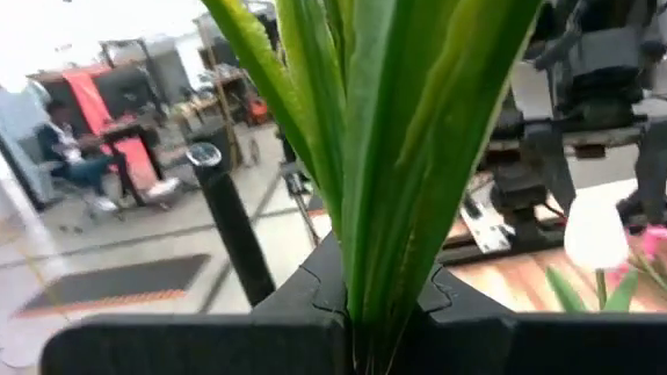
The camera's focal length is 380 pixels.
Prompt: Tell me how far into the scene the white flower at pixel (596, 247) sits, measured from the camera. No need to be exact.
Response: Estimated at 25 cm.

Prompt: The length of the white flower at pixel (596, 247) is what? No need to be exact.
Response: close to 5 cm

